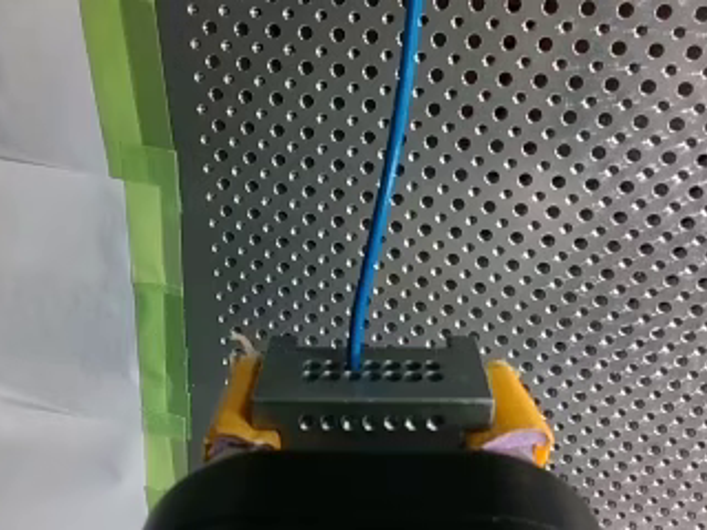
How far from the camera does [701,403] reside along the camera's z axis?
0.464 m

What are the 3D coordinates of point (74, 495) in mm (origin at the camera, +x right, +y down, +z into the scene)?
(-273, 226, 650)

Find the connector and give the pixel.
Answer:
[372,389]

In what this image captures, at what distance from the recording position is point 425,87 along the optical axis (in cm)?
40.4

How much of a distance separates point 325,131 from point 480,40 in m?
0.109

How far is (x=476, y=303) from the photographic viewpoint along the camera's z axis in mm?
463

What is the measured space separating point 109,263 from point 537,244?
317mm

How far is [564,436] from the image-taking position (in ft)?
1.638

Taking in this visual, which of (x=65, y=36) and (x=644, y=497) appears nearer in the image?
(x=65, y=36)

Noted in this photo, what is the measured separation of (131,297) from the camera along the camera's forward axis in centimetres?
52.1

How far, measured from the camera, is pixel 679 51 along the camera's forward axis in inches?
14.57

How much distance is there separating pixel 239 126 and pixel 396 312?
16.8cm

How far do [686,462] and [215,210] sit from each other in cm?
39.1

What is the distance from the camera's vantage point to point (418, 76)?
0.402 meters

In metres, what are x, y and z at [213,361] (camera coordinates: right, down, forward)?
(-0.112, 0.077, 0.532)

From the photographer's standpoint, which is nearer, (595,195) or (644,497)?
(595,195)

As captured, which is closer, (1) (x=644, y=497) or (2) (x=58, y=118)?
(2) (x=58, y=118)

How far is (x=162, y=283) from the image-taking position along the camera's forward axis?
50.8 centimetres
